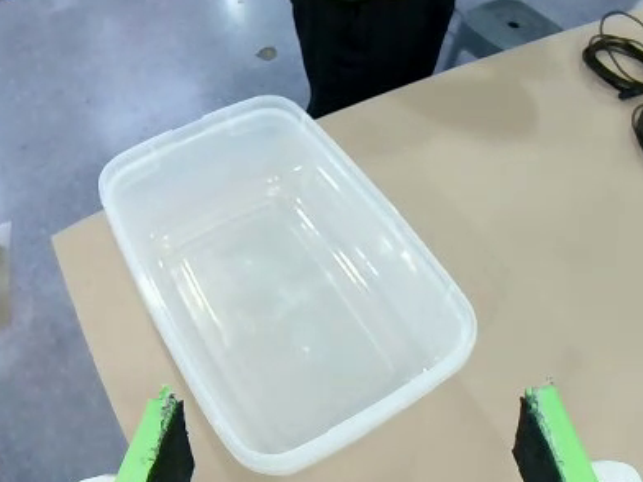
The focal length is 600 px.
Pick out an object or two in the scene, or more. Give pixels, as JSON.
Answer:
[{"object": "clear plastic tub", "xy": [446, 322]}]

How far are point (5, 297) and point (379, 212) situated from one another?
1.515m

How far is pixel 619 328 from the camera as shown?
0.553 metres

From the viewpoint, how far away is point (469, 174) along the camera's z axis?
0.672 meters

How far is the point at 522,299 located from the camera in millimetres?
577

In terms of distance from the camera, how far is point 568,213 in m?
0.640

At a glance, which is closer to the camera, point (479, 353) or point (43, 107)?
point (479, 353)

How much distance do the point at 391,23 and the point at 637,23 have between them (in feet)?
1.445

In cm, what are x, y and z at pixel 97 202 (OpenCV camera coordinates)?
(-71.5, -12.4, 181.2)

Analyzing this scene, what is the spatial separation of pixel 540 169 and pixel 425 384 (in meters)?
0.377

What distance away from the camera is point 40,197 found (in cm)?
183.2

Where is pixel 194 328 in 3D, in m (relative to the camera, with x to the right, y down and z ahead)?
(-0.121, 0.083, 0.552)

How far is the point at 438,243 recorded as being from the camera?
61.7cm

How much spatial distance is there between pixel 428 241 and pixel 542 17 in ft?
4.544

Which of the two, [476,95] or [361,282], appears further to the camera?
[476,95]

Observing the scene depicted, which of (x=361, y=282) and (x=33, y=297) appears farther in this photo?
(x=33, y=297)

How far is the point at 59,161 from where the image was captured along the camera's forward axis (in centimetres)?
191.6

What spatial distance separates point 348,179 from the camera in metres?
0.522
